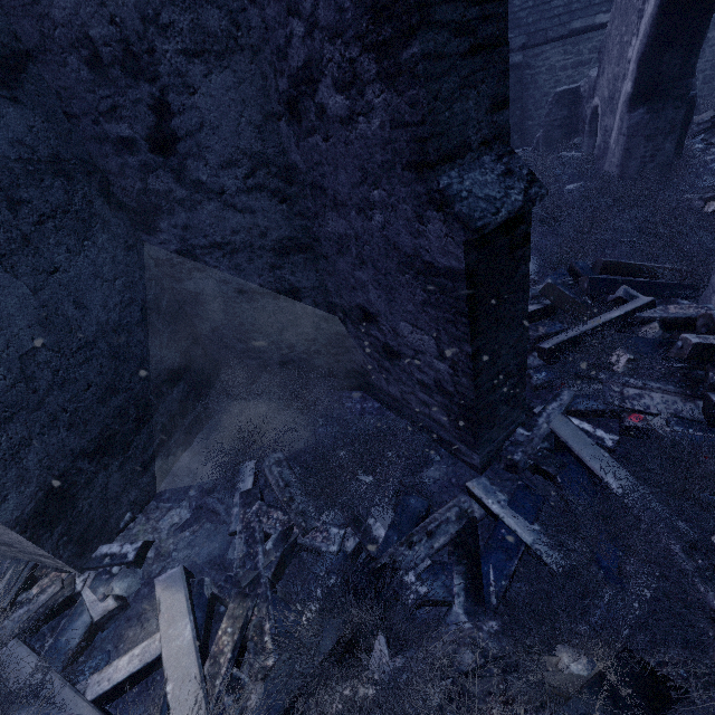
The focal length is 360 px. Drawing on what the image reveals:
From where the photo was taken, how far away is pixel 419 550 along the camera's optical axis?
2.52 metres

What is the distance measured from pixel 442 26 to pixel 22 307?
3.31m

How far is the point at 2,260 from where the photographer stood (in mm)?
2611

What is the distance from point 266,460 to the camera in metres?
3.47

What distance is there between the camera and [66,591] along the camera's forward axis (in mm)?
2883

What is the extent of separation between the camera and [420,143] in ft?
6.03

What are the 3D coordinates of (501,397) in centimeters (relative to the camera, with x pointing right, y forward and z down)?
(112, 278, 31)

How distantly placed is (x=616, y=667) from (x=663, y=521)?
3.20 ft

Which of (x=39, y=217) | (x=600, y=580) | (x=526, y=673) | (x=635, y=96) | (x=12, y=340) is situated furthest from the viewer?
(x=635, y=96)

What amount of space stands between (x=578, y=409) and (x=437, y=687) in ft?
8.28

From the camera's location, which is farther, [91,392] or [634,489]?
[91,392]

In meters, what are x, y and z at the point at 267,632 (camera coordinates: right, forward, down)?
(-0.59, 2.35, 1.81)

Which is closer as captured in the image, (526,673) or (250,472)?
(526,673)

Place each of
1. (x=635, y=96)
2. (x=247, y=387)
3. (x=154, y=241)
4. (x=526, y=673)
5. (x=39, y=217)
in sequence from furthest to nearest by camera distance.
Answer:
1. (x=635, y=96)
2. (x=247, y=387)
3. (x=154, y=241)
4. (x=39, y=217)
5. (x=526, y=673)

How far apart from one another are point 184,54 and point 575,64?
537 inches

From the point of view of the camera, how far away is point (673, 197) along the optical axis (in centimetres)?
588

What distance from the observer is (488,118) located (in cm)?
193

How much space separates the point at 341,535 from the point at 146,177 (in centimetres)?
355

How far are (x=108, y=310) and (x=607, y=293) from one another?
520 cm

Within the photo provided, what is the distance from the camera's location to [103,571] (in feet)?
9.81

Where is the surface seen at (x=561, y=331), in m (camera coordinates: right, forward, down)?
(2.23, 3.91, -0.29)

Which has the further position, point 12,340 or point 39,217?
point 39,217

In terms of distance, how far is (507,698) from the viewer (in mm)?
1880
